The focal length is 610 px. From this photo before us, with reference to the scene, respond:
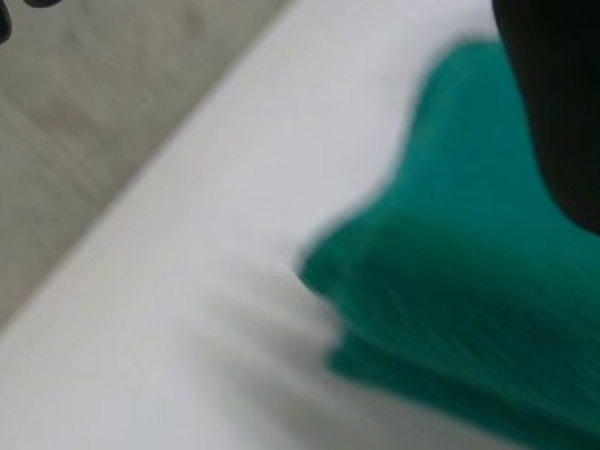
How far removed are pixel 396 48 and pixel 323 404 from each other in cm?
27.9

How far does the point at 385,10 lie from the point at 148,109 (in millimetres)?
274

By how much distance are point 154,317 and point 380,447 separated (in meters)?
0.210

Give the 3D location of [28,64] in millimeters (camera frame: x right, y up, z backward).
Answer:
(-266, 158, -563)

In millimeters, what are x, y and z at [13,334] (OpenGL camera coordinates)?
(-274, -105, -560)

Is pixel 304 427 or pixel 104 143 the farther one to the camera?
pixel 104 143

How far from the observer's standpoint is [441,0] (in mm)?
454

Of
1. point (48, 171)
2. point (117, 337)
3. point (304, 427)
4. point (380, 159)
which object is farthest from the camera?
point (48, 171)

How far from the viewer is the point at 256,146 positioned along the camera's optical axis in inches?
19.21

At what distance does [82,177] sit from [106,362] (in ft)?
0.866

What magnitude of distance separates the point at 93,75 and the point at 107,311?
0.886 feet

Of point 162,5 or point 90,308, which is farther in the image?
point 162,5

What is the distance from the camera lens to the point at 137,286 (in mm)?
454

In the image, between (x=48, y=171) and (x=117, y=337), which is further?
(x=48, y=171)

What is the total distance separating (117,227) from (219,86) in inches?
8.23

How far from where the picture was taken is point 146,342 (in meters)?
0.391

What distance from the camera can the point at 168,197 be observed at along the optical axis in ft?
1.772

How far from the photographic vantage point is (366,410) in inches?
10.12

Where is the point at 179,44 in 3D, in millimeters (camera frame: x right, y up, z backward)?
(-133, 199, -649)

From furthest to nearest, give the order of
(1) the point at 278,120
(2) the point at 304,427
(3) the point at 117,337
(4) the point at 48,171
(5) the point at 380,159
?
(4) the point at 48,171 → (1) the point at 278,120 → (3) the point at 117,337 → (5) the point at 380,159 → (2) the point at 304,427

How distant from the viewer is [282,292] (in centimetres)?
33.5

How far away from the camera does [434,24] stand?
17.16 inches

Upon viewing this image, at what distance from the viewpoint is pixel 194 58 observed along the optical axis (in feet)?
2.173
